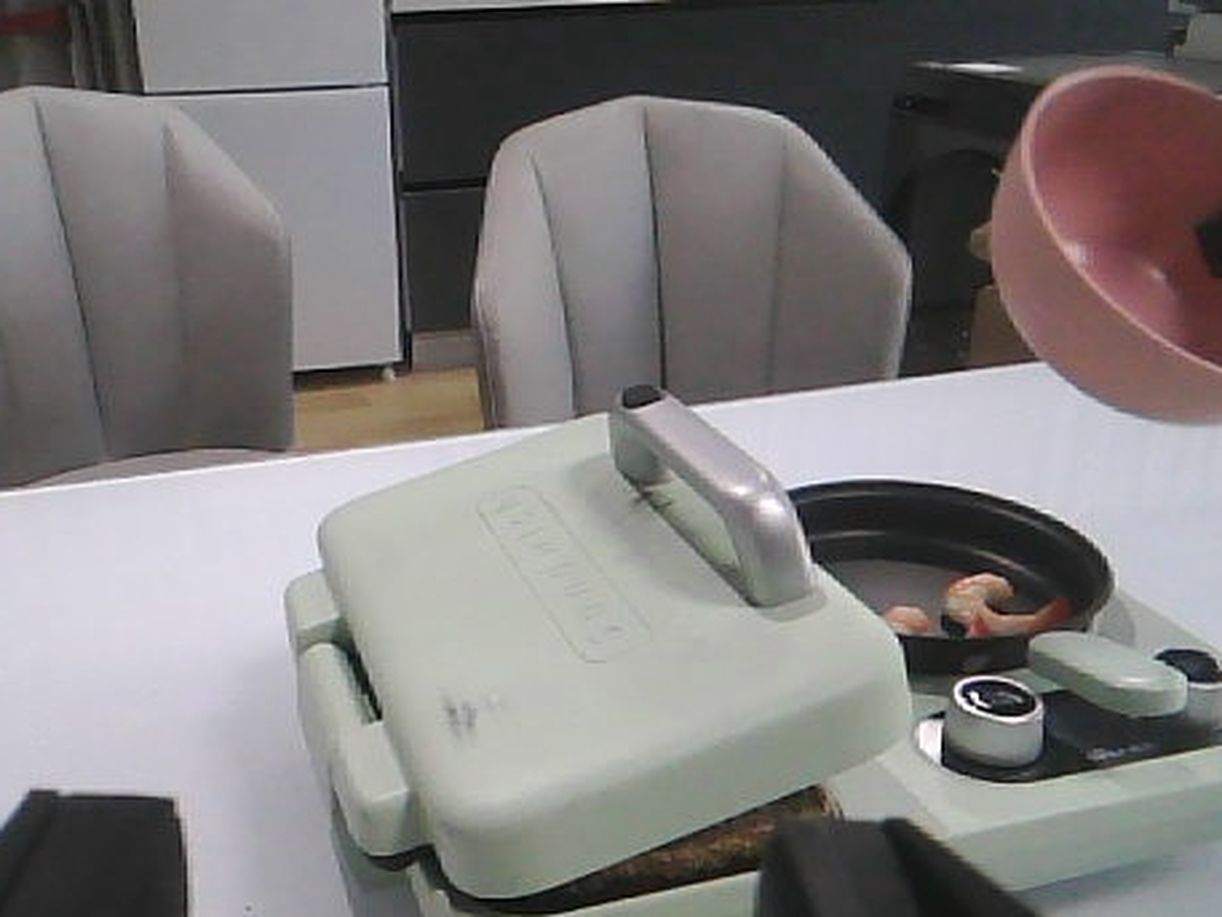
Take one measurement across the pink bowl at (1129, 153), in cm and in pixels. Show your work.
True size ≈ 12.0 cm
Opposite edges: (1163, 73), (1163, 418)
Size in pixels = 418 − 73 = 345 px
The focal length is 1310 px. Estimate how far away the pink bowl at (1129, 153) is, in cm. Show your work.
Distance = focal length × true size / size in pixels = 1310 × 12.0 / 345 = 45.6 cm
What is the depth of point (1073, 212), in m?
0.476
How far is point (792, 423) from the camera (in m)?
0.982
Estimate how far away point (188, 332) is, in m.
1.736
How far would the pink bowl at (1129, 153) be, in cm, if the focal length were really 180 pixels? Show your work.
Distance = focal length × true size / size in pixels = 180 × 12.0 / 345 = 6.3 cm
